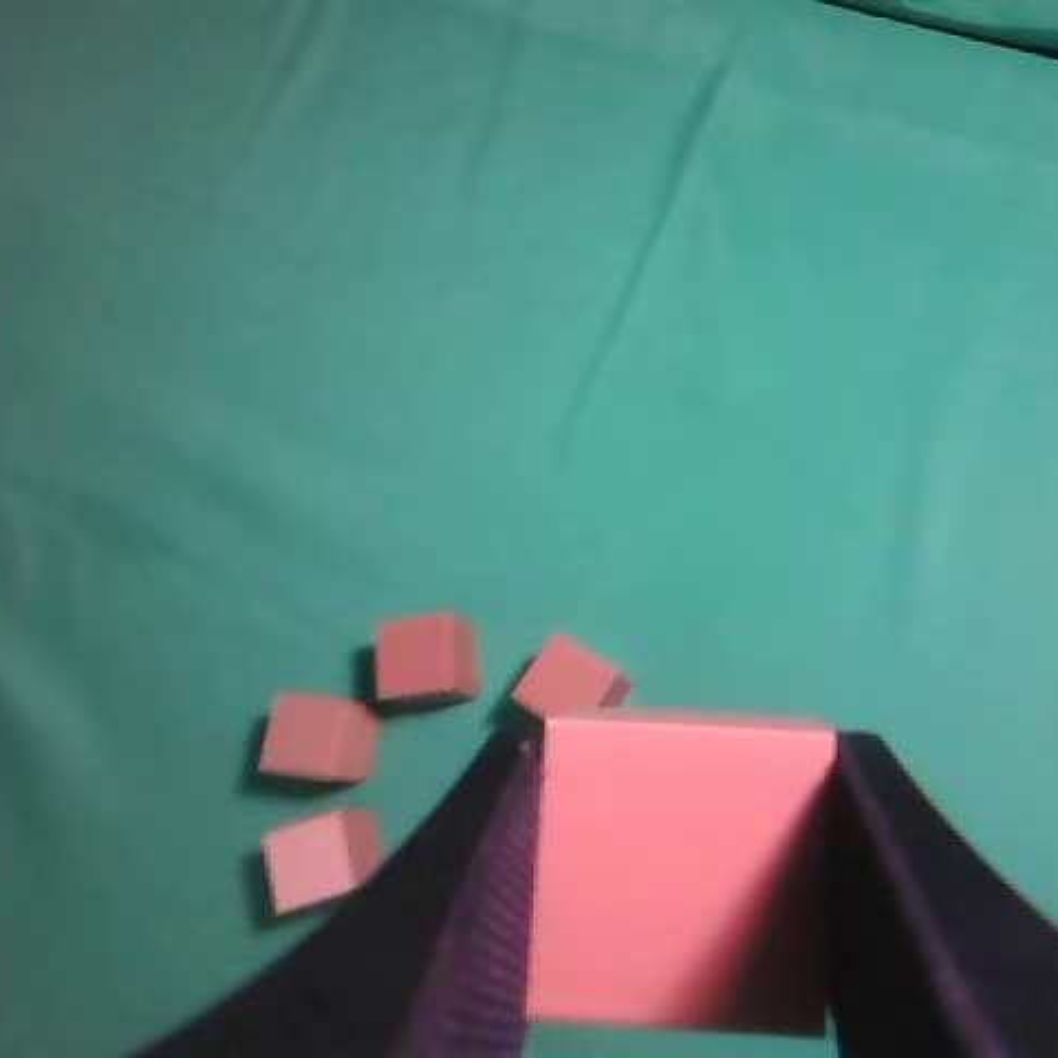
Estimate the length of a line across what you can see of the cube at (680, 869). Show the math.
Real size ≈ 2.8 cm
Opposite edges: (539, 861), (823, 878)
Apparent size = √((823 − 539)² + (878 − 861)²) = 285 px
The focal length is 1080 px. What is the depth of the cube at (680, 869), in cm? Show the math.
Depth = focal length × real size ÷ apparent size = 1080 × 2.8 ÷ 285 = 10.6 cm
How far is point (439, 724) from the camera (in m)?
0.438
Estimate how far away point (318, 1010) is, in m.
0.068
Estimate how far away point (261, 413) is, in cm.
50.8
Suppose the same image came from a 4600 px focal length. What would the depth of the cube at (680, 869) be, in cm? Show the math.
Depth = focal length × real size ÷ apparent size = 4600 × 2.8 ÷ 285 = 45.2 cm
